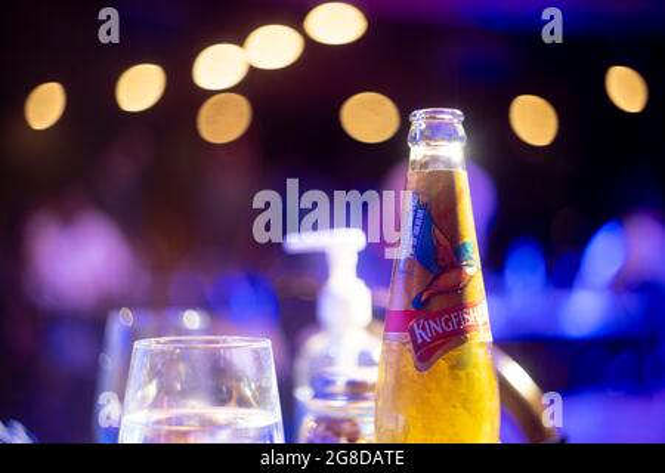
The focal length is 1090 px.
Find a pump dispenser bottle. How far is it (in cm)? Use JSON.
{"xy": [334, 312], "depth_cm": 71.5}
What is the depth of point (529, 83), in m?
0.915
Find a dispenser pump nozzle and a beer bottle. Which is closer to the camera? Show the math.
Dispenser pump nozzle: pixel (342, 275), depth ≈ 66.7 cm
Beer bottle: pixel (438, 300), depth ≈ 44.9 cm
Compare the depths: 44.9 < 66.7
Closer: beer bottle
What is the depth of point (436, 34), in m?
0.909
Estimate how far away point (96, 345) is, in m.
0.918
